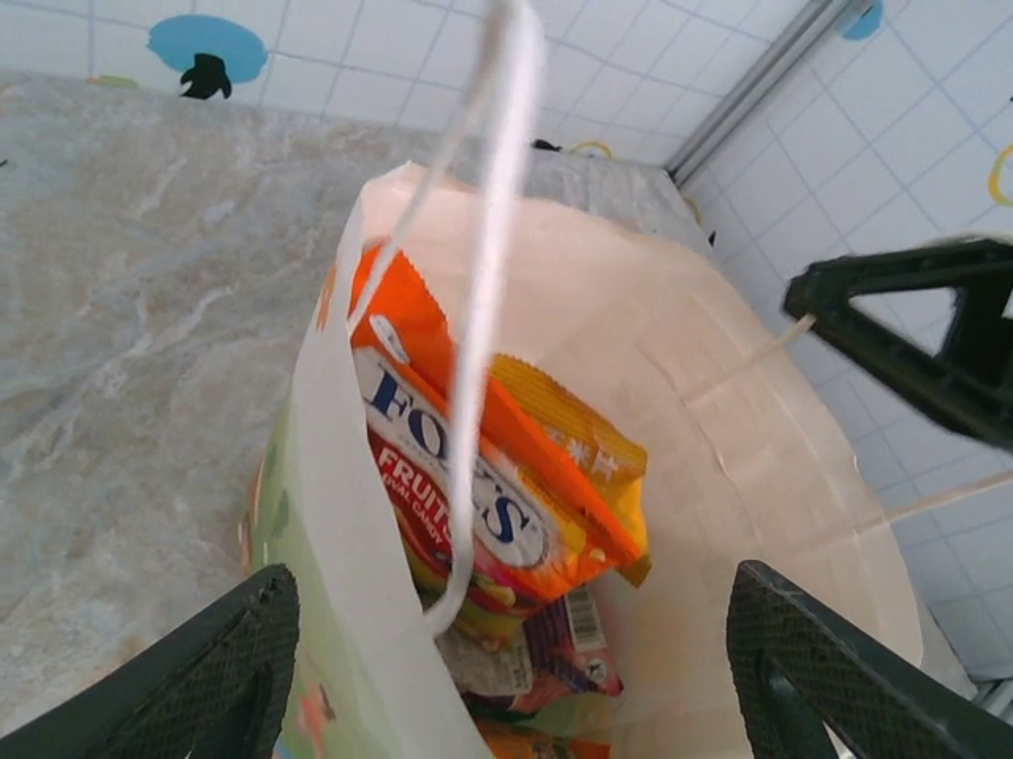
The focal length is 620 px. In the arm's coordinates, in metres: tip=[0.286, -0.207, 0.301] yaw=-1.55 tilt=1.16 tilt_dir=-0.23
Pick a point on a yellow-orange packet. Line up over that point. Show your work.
Yellow-orange packet: pixel (578, 451)
Where the gripper would land: (224, 744)
Offset right in the image: about 0.053 m
Offset up in the image: about 0.065 m
Image right, in the arm's axes = (cos(yaw), sin(yaw)) = (cos(-1.55), sin(-1.55)) = (0.021, -1.000)
Image up, in the arm's axes = (-sin(yaw), cos(yaw)) = (1.000, 0.021)
Move = offset right * image right + offset up * image up = 0.053 * (0.021, -1.000) + 0.065 * (1.000, 0.021) = (0.066, -0.052) m
Target = tip + move = (0.286, -0.207) + (0.066, -0.052) = (0.352, -0.259) m
Distance to move = sqrt(0.066^2 + (-0.052)^2) = 0.084 m
Lined up to begin with (within 0.02 m)? 0.084 >= 0.02, so no
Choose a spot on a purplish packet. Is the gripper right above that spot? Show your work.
Purplish packet: pixel (562, 633)
Where the gripper would land: (224, 744)
Offset right in the image: about 0.128 m
Offset up in the image: about 0.044 m
Image right, in the arm's axes = (cos(yaw), sin(yaw)) = (cos(-1.55), sin(-1.55)) = (0.021, -1.000)
Image up, in the arm's axes = (-sin(yaw), cos(yaw)) = (1.000, 0.021)
Move = offset right * image right + offset up * image up = 0.128 * (0.021, -1.000) + 0.044 * (1.000, 0.021) = (0.047, -0.127) m
Target = tip + move = (0.286, -0.207) + (0.047, -0.127) = (0.333, -0.334) m
Distance to move = sqrt(0.047^2 + (-0.127)^2) = 0.135 m
Lined up (within 0.02 m)? 0.135 >= 0.02, so no
